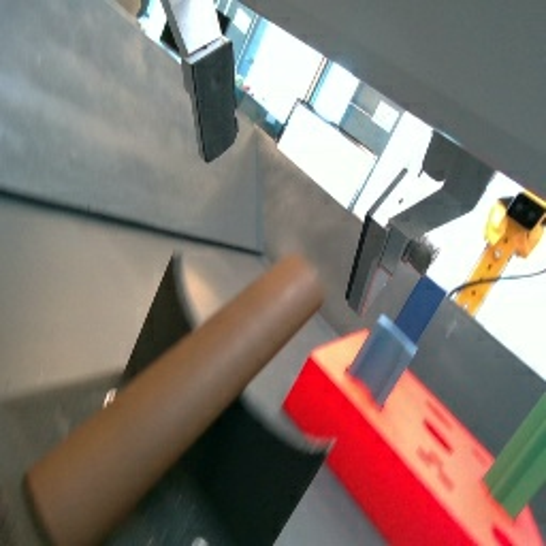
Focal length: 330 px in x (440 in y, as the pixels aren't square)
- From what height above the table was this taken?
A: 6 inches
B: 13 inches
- A: 6 inches
